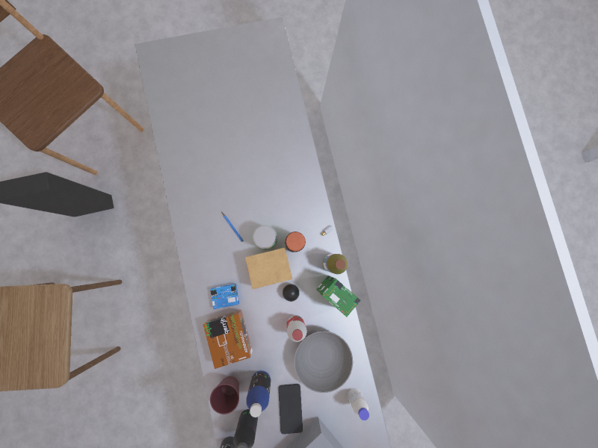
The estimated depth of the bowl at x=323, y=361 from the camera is 102.6 cm.
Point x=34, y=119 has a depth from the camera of 142.4 cm.
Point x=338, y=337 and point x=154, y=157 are 156.9 cm apart.
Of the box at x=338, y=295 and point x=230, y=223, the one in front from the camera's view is the box at x=338, y=295.
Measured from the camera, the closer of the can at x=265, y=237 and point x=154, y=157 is the can at x=265, y=237.
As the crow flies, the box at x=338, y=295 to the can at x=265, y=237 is 28.0 cm.
